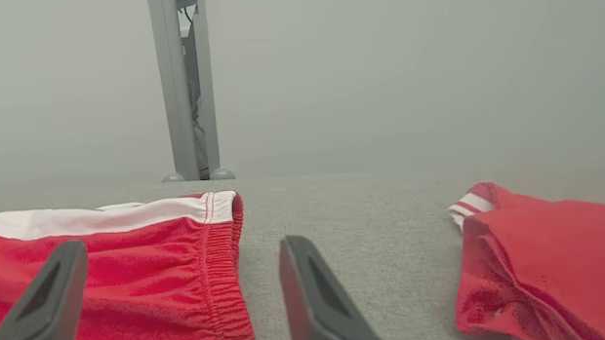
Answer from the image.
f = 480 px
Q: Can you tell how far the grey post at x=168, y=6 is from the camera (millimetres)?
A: Roughly 634 mm from the viewpoint.
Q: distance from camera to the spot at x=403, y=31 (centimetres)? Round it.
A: Roughly 67 cm from the viewpoint.
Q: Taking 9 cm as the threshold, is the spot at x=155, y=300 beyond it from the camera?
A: Yes.
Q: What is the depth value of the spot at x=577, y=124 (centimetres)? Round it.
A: 73 cm.
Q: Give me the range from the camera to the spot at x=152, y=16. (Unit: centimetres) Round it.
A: Somewhere near 63 cm.
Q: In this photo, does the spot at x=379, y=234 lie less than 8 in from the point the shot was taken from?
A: No.
